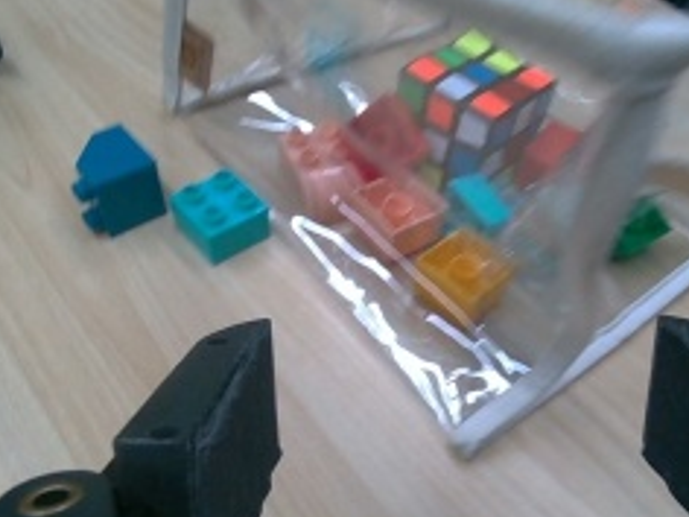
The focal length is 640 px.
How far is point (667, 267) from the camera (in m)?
0.318
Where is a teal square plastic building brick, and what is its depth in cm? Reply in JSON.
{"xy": [220, 211], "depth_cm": 27.3}
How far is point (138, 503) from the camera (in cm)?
6.7
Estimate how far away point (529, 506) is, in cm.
23.4
